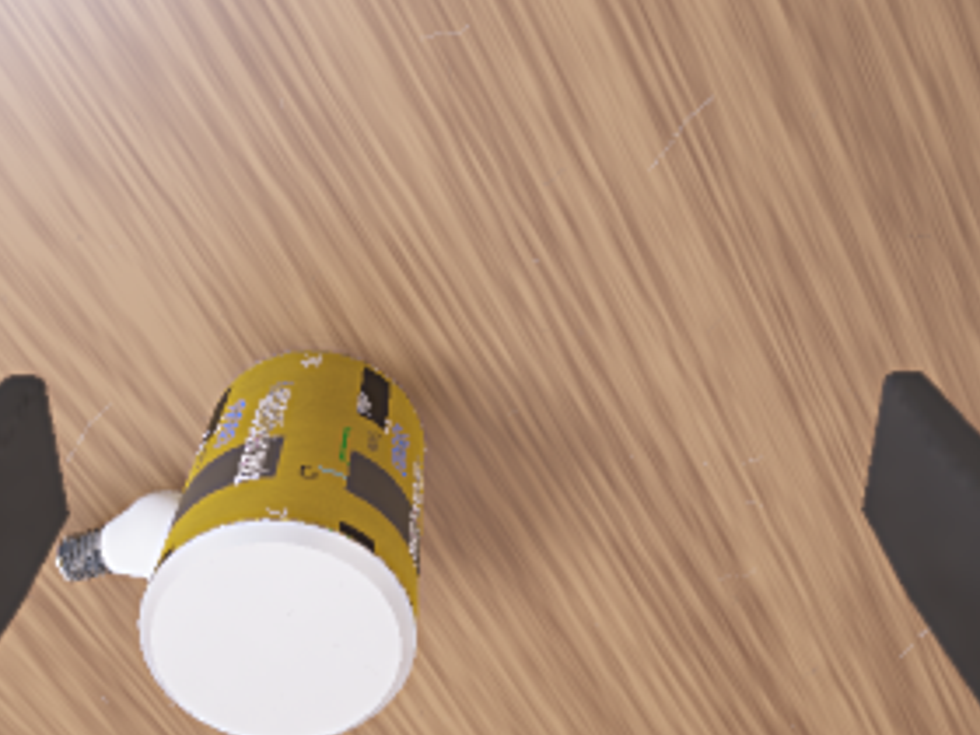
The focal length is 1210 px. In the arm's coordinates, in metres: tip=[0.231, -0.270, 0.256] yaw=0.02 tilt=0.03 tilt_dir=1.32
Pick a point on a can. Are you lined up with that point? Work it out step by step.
Can: at (292, 554)
Going straight down, the gripper lands at: (458, 62)
Offset right in the image ~ -0.044 m
Offset up in the image ~ -0.101 m
Image right, in the arm's axes = (cos(yaw), sin(yaw)) = (cos(0.02), sin(0.02)) = (1.000, 0.020)
Image up, in the arm's axes = (-sin(yaw), cos(yaw)) = (-0.020, 1.000)
Move = offset right * image right + offset up * image up = -0.044 * (1.000, 0.020) + (-0.101) * (-0.020, 1.000) = (-0.042, -0.102) m
Target = tip + move = (0.231, -0.270) + (-0.042, -0.102) = (0.189, -0.372) m
Distance to move = sqrt((-0.042)**2 + (-0.102)**2) = 0.110 m
Lined up (within 0.02 m)? 0.110 >= 0.02, so no
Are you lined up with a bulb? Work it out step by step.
Bulb: at (120, 540)
Going straight down, the gripper lands at: (458, 62)
Offset right in the image ~ -0.115 m
Offset up in the image ~ -0.155 m
Image right, in the arm's axes = (cos(yaw), sin(yaw)) = (cos(0.02), sin(0.02)) = (1.000, 0.020)
Image up, in the arm's axes = (-sin(yaw), cos(yaw)) = (-0.020, 1.000)
Move = offset right * image right + offset up * image up = -0.115 * (1.000, 0.020) + (-0.155) * (-0.020, 1.000) = (-0.112, -0.157) m
Target = tip + move = (0.231, -0.270) + (-0.112, -0.157) = (0.119, -0.427) m
Distance to move = sqrt((-0.112)**2 + (-0.157)**2) = 0.193 m
Lined up (within 0.02 m)? 0.193 >= 0.02, so no
